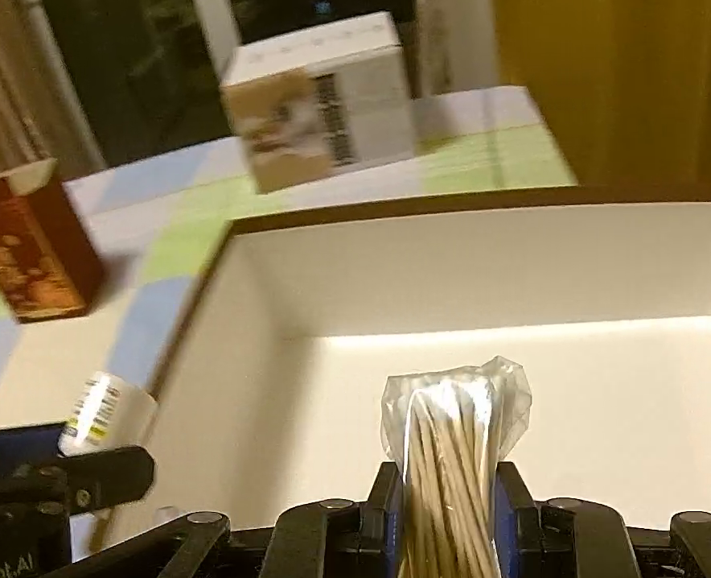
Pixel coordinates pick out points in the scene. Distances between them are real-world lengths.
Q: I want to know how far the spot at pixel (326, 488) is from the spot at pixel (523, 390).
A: 264 mm
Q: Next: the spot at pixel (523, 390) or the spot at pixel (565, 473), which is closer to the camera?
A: the spot at pixel (523, 390)
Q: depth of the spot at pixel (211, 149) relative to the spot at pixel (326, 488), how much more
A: 422 mm
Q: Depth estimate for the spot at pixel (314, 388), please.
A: 444 mm
